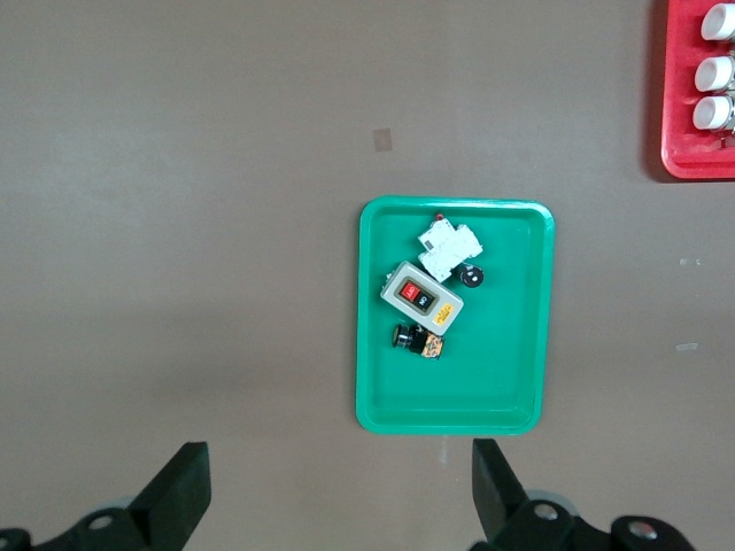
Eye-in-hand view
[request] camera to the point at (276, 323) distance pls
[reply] 63.0 cm
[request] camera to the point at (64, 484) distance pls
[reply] 64.9 cm
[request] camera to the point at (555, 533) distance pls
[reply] 9.6 cm
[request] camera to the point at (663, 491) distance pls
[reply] 68.1 cm
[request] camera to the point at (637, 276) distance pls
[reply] 63.8 cm
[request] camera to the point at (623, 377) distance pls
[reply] 65.6 cm
